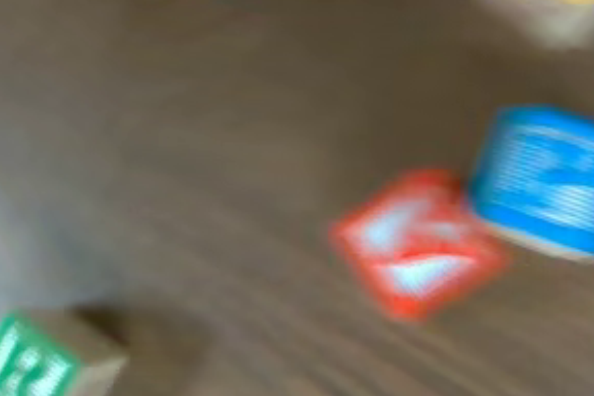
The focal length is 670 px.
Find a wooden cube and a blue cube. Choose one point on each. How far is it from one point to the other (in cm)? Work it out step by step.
Wooden cube: at (48, 366), depth ≈ 19.8 cm
Blue cube: at (566, 170), depth ≈ 16.5 cm
Gap in the image plane ≈ 14.9 cm
Depth gap = 19.8 - 16.5 = 3.3 cm
Total distance = √(gap in the image plane² + depth gap²) = √(14.9² + 3.3²) = 15.3 cm
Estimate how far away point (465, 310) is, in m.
0.197
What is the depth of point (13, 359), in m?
0.202
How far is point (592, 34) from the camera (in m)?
0.195
